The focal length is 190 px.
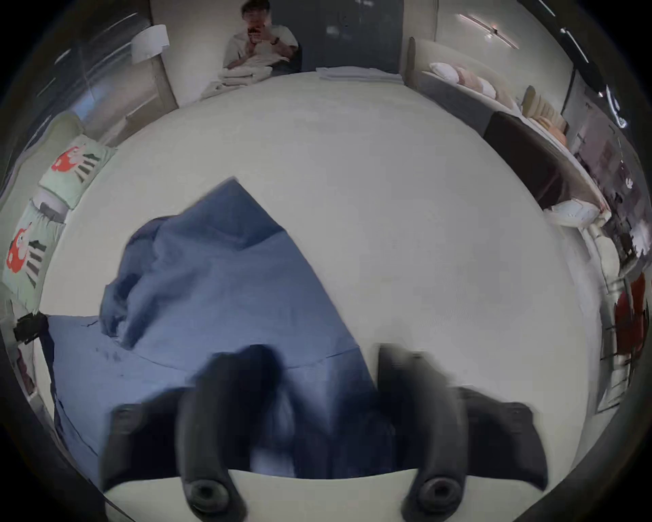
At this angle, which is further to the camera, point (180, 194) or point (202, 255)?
point (180, 194)

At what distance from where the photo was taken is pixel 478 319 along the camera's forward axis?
114 mm

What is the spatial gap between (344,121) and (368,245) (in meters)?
0.24

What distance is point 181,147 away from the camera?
0.874 ft

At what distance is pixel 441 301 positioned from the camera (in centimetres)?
12.3

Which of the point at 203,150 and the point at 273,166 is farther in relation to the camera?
the point at 203,150

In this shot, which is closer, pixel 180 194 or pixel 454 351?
pixel 454 351

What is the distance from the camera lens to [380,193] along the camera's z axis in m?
0.17

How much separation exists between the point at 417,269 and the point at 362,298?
0.05 m

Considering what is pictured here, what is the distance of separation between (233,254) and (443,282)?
0.17 meters

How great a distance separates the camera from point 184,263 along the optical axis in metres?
0.14

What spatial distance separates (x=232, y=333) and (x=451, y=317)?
0.469 ft

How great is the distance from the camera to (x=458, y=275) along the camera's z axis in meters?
0.13

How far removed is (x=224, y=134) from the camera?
0.26 meters

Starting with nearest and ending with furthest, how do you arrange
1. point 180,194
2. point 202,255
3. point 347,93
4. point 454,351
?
point 454,351
point 202,255
point 180,194
point 347,93

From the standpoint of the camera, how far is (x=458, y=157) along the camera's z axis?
215 mm

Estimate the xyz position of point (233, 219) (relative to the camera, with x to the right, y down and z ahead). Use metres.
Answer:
(-0.084, -0.039, 0.158)

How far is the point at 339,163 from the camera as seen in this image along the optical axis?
0.643ft

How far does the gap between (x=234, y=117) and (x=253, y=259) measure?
0.38m

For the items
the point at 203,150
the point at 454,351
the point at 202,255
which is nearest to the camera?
the point at 454,351

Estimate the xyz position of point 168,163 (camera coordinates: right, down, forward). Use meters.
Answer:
(-0.282, -0.176, 0.240)

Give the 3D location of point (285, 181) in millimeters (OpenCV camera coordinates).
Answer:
(-42, -82, 183)

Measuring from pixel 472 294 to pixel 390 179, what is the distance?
13.5 cm
